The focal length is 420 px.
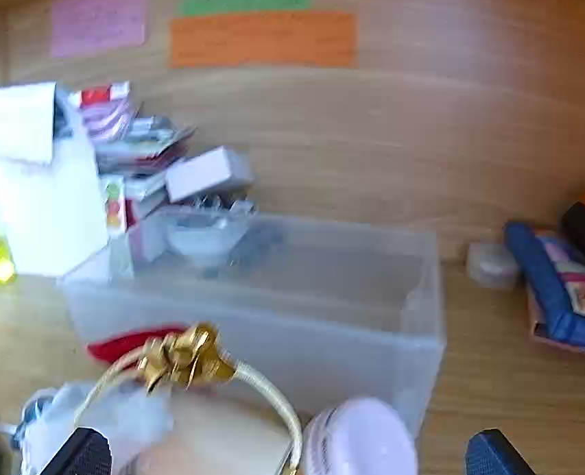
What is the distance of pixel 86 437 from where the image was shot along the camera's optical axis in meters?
0.083

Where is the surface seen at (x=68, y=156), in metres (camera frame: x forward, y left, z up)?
(0.377, 0.219, 0.089)

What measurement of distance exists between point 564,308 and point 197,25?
0.456 metres

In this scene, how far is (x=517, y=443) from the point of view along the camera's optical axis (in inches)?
8.93

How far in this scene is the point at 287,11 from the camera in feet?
1.345

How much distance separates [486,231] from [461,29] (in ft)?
0.750

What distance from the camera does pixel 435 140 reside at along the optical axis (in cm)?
43.5

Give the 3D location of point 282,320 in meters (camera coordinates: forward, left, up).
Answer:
(0.229, 0.005, -0.045)

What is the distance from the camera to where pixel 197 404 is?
7.12 inches

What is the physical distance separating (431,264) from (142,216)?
0.295 m

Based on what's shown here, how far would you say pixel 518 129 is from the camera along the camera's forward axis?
16.04 inches

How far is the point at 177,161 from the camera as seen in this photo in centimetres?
46.1

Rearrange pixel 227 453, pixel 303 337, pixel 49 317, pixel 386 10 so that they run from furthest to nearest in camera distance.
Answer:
pixel 386 10 > pixel 49 317 > pixel 303 337 > pixel 227 453

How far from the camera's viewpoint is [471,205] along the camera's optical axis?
451mm

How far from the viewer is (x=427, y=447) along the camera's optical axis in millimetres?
230

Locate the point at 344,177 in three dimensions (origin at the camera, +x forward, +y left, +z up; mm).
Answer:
(471, -58, 68)

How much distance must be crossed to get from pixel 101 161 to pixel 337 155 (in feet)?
0.816

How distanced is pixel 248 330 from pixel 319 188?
0.897 feet

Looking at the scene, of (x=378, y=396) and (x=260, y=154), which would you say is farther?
(x=260, y=154)

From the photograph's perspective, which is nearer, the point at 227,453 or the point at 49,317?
the point at 227,453

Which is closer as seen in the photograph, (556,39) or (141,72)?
(556,39)

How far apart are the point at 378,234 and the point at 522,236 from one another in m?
0.174

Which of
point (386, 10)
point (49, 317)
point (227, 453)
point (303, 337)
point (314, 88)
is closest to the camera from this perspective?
point (227, 453)
